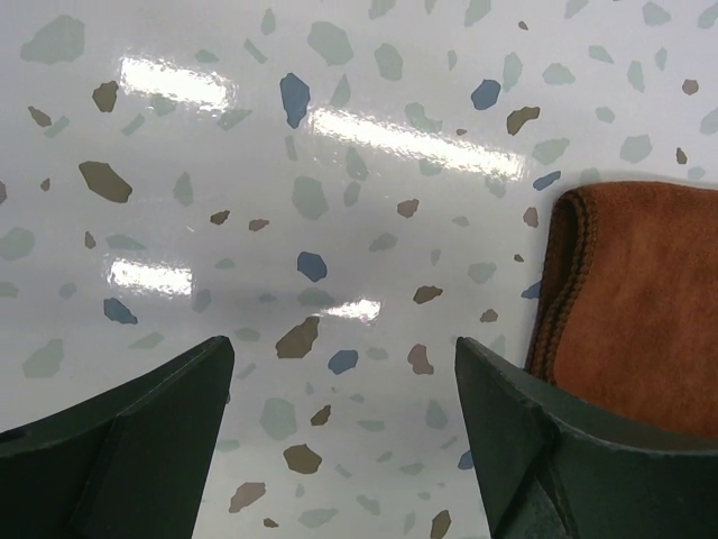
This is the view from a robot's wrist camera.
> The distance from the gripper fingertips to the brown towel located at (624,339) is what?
Approximately 17.5 cm
